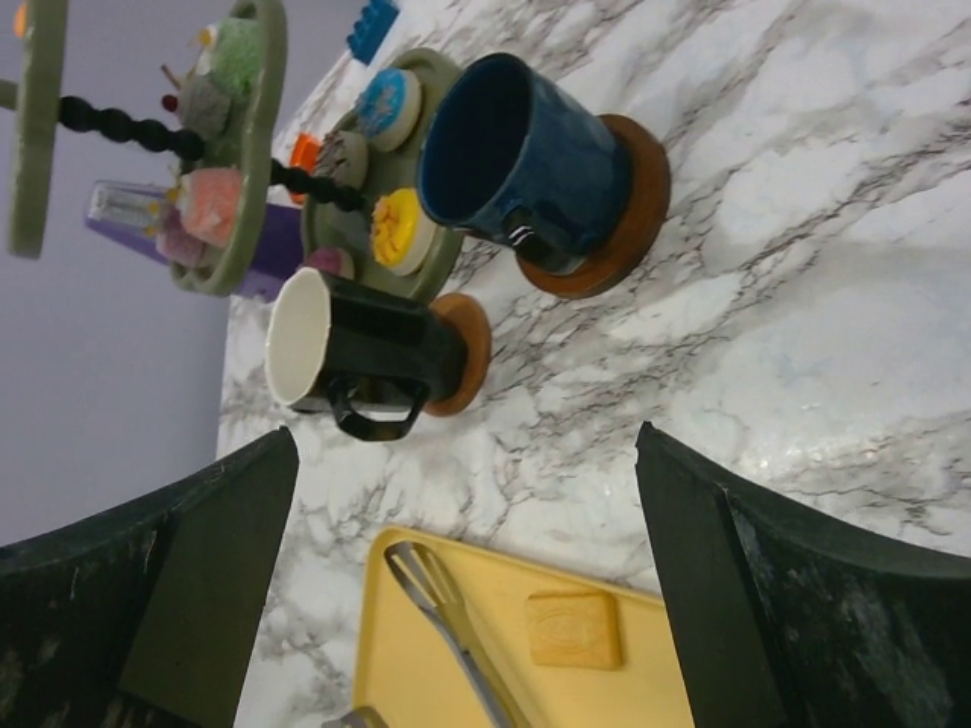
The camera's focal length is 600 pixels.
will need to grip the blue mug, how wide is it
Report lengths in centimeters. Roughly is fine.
8 centimetres

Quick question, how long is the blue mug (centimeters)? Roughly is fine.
12 centimetres

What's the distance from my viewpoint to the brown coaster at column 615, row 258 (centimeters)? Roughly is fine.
32 centimetres

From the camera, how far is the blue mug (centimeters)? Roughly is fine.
27 centimetres

